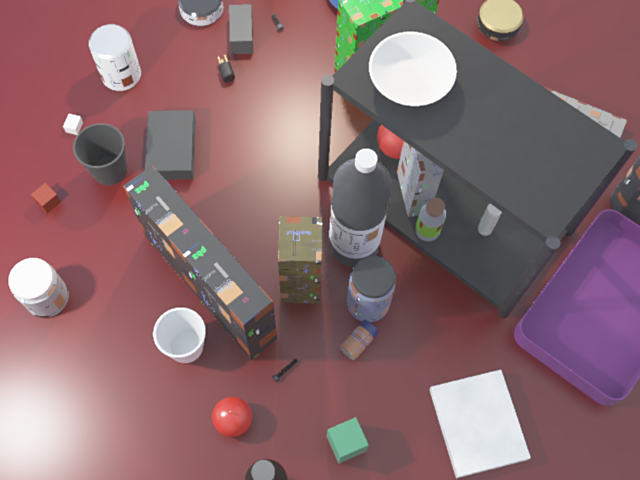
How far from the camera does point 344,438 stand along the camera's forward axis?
1.28m

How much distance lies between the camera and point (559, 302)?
4.699 ft

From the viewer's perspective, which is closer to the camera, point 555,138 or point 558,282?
point 555,138

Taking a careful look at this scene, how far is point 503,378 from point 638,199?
1.259ft

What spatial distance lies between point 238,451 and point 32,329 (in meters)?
0.40

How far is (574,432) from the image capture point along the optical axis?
1.35 m

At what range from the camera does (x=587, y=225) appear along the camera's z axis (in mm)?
1493

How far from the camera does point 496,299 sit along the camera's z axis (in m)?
1.42

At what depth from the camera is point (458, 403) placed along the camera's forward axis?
134.4 cm

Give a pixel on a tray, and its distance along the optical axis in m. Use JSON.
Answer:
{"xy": [592, 312], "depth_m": 1.426}

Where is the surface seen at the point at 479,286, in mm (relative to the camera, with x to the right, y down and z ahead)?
(270, 79, 1427)

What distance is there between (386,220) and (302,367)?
0.975 feet

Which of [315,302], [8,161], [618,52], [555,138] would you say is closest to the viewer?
[555,138]

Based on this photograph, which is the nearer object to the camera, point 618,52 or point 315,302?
point 315,302

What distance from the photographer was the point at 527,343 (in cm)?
137.5

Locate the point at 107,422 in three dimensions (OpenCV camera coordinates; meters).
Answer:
(-0.339, 0.291, 1.343)

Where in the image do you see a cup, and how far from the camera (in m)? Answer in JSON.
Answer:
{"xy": [180, 334], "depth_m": 1.397}

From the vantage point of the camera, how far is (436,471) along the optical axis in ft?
4.34

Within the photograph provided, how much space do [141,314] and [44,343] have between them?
16.4 centimetres
